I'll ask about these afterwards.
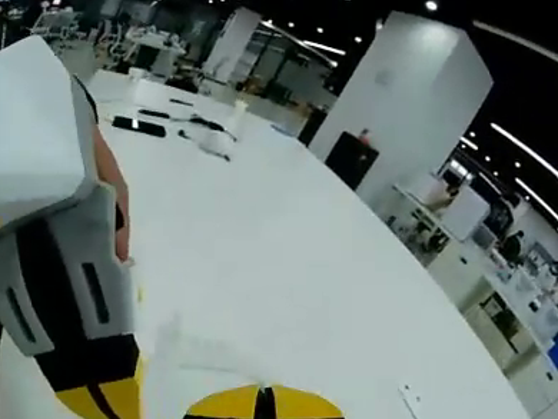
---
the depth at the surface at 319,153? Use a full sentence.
From where the picture was taken, the surface at 319,153 is about 9.5 ft away.
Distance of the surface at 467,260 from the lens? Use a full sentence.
The depth of the surface at 467,260 is 6.3 ft.
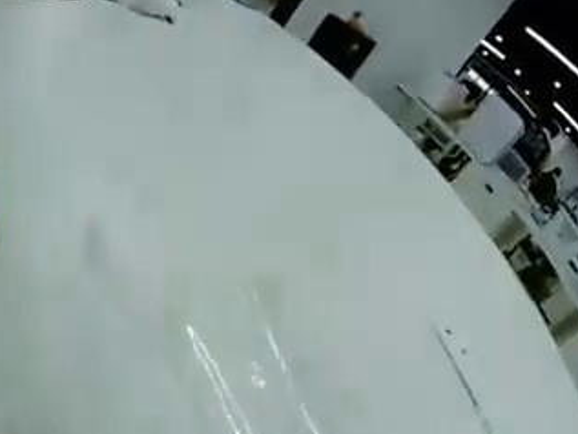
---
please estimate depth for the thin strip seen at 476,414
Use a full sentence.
The distance between the lens and the thin strip seen at 476,414 is 1.2 ft.
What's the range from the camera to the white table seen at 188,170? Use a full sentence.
In camera coordinates, the white table seen at 188,170 has a depth of 1.2 ft.
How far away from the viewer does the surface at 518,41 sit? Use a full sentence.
The estimated depth of the surface at 518,41 from the camera is 14.4 ft.
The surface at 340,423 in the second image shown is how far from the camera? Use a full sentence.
In camera coordinates, the surface at 340,423 in the second image shown has a depth of 0.8 ft.
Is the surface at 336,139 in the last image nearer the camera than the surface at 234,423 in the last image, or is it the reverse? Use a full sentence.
Between the surface at 336,139 in the last image and the surface at 234,423 in the last image, the one that comes first in depth is the surface at 234,423 in the last image.
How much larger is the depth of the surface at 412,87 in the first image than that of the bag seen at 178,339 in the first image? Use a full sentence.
The surface at 412,87 in the first image is farther from the camera than the bag seen at 178,339 in the first image by 6.4 ft.
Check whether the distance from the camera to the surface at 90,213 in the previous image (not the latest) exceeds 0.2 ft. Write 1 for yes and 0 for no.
1
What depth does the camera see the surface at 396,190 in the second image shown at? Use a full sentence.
The surface at 396,190 in the second image shown has a depth from the camera of 2.3 ft.
